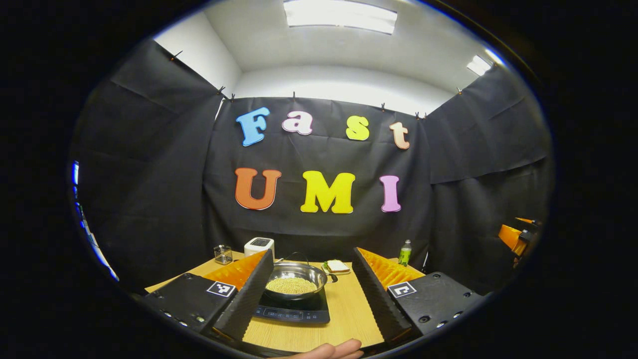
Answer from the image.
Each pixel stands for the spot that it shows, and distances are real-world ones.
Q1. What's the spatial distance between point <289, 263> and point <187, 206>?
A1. They're about 76.7 centimetres apart.

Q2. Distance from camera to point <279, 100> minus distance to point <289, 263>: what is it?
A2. Something like 58.9 centimetres.

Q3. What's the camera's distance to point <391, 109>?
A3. Around 126.5 centimetres.

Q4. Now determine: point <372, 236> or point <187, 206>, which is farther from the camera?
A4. I'd go with point <372, 236>.

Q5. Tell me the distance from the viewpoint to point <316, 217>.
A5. Around 102.1 centimetres.

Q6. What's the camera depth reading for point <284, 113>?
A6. The depth is 112.1 centimetres.

